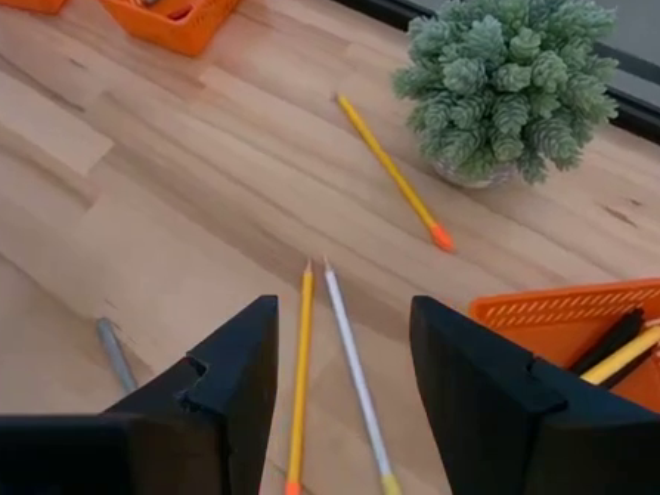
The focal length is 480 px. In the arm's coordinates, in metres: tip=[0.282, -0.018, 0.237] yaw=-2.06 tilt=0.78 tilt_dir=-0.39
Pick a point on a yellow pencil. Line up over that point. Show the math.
Yellow pencil: pixel (437, 234)
Going straight down, the gripper lands at: (353, 400)
Error right in the picture ≈ 0.071 m
Error up in the picture ≈ 0.124 m
Picture right, in the arm's axes = (cos(yaw), sin(yaw)) = (cos(-2.06), sin(-2.06)) = (-0.470, -0.883)
Picture up, in the arm's axes = (-sin(yaw), cos(yaw)) = (0.883, -0.470)
Move = error right × picture right + error up × picture up = 0.071 × (-0.470, -0.883) + 0.124 × (0.883, -0.470) = (0.076, -0.121) m
Goal = tip + move = (0.282, -0.018) + (0.076, -0.121) = (0.358, -0.139) m
Distance to move = √(0.076² + (-0.121)²) = 0.143 m
Lined up to begin with (within 0.02 m)? 0.143 ≥ 0.02, so no
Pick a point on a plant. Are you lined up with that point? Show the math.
Plant: pixel (507, 76)
Going straight down, the gripper lands at: (353, 400)
Error right in the picture ≈ 0.099 m
Error up in the picture ≈ 0.175 m
Picture right, in the arm's axes = (cos(yaw), sin(yaw)) = (cos(-2.06), sin(-2.06)) = (-0.470, -0.883)
Picture up, in the arm's axes = (-sin(yaw), cos(yaw)) = (0.883, -0.470)
Move = error right × picture right + error up × picture up = 0.099 × (-0.470, -0.883) + 0.175 × (0.883, -0.470) = (0.108, -0.170) m
Goal = tip + move = (0.282, -0.018) + (0.108, -0.170) = (0.390, -0.188) m
Distance to move = √(0.108² + (-0.170)²) = 0.201 m
Lined up (within 0.02 m)? 0.201 ≥ 0.02, so no
